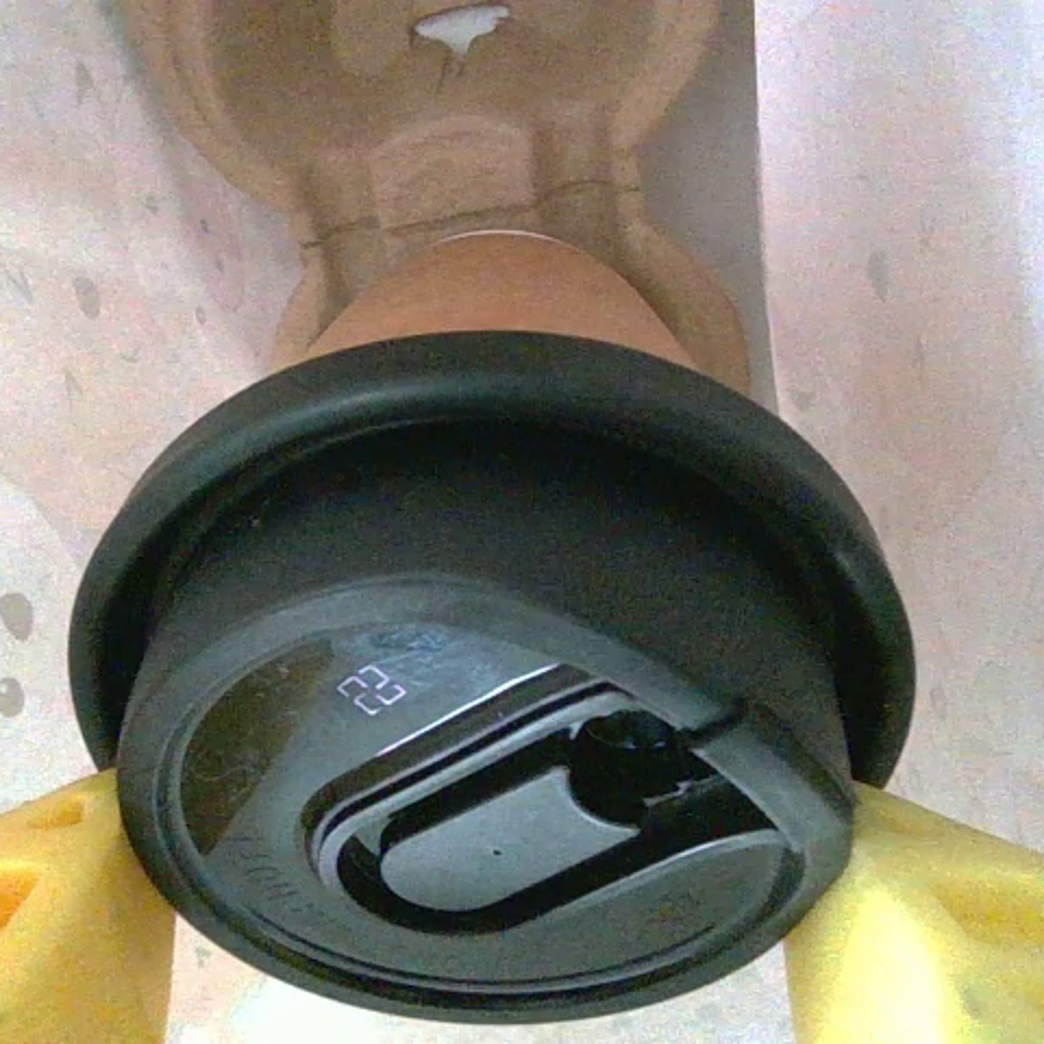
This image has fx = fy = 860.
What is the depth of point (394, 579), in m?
0.07
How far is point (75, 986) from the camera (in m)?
0.07
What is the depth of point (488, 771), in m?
0.08
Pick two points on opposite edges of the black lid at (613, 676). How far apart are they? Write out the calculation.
True size ~ 9.0 cm
Endpoints: (72, 676), (910, 676)
Size in the image = 910 - 72 = 838 px
